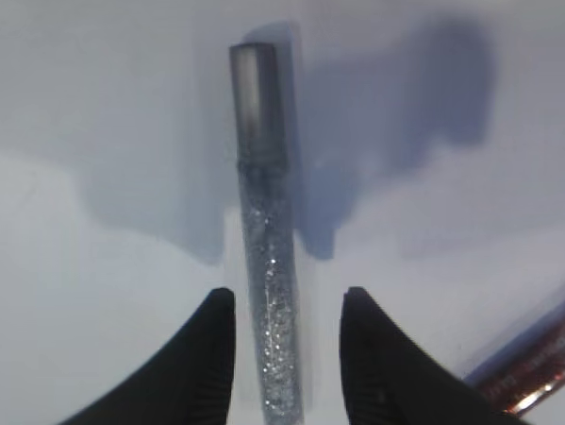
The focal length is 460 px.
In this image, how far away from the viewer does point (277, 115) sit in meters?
0.122

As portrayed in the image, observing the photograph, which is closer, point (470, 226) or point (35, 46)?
point (35, 46)

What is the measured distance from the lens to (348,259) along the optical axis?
14.7 centimetres

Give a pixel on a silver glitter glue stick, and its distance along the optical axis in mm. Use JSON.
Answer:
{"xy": [266, 271], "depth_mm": 139}

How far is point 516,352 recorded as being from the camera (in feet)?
0.533

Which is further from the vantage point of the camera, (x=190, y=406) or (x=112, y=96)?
(x=112, y=96)

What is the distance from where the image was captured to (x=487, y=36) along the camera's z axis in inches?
4.79

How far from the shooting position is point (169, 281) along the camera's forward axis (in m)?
0.148

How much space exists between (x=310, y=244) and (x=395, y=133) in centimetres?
4.2

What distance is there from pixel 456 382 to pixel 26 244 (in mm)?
125

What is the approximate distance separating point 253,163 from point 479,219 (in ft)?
0.236

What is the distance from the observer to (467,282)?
0.152 metres

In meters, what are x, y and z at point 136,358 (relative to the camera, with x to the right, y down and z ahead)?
(-0.050, 0.049, 0.160)

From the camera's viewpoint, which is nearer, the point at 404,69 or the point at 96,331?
the point at 404,69

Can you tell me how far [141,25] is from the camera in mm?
118

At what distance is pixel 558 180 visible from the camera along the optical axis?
5.47 inches

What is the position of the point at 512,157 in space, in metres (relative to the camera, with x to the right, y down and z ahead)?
(0.067, -0.016, 0.135)

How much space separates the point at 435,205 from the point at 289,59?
62 millimetres
